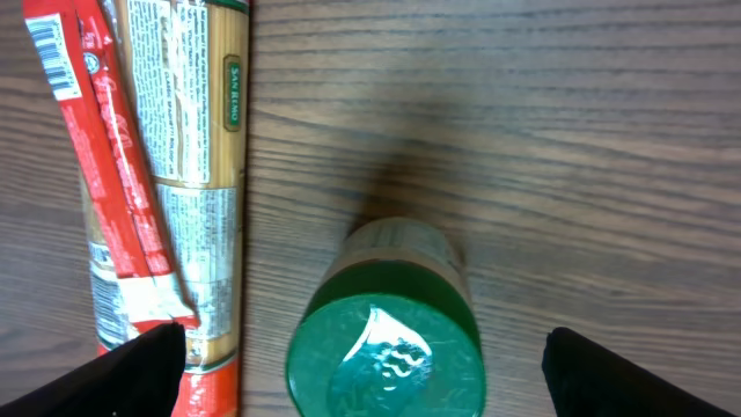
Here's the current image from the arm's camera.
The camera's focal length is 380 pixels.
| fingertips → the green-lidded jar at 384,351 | 23 mm |
